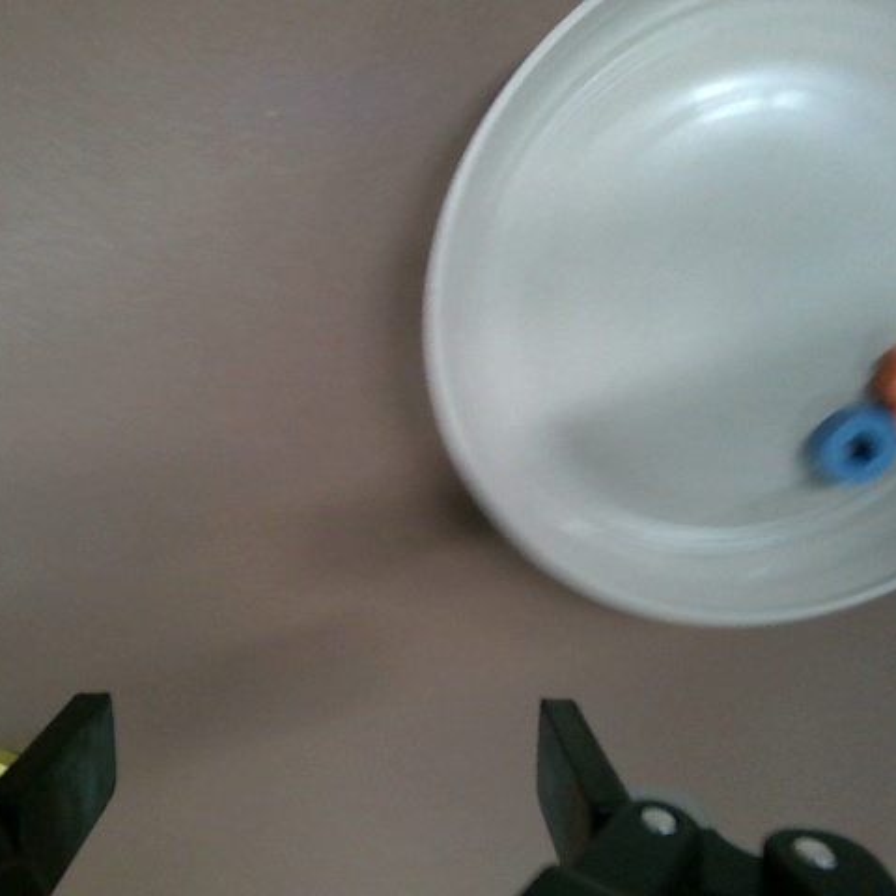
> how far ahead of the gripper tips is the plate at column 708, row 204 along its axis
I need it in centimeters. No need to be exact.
6 cm
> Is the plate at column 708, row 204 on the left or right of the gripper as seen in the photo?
Right
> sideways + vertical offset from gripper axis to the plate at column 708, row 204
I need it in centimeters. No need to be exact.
Right: 11 cm / up: 13 cm
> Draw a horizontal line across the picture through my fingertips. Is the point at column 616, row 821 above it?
No
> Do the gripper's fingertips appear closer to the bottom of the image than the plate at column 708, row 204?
Yes
